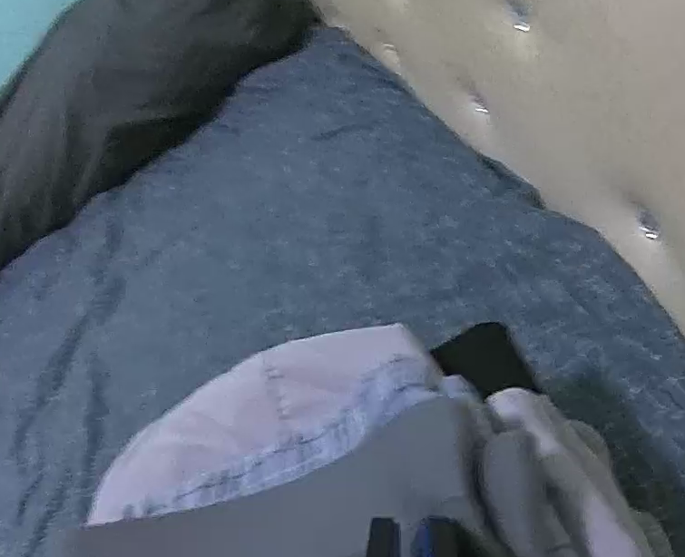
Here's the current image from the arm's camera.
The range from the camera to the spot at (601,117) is 9.8 in.
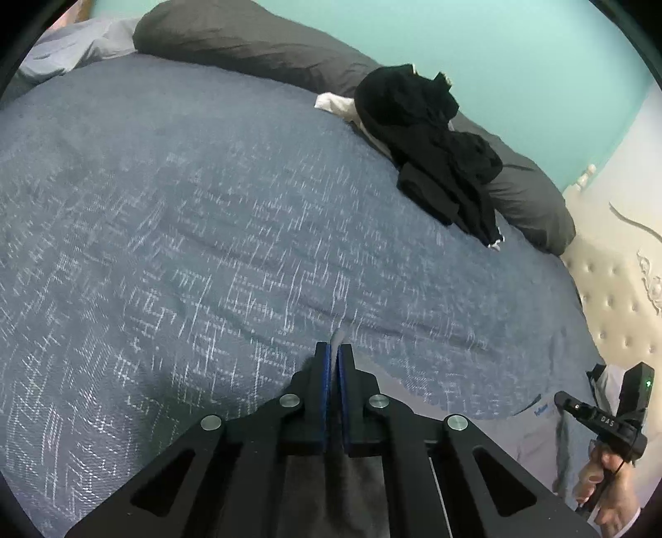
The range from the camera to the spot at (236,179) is 7.8 in.
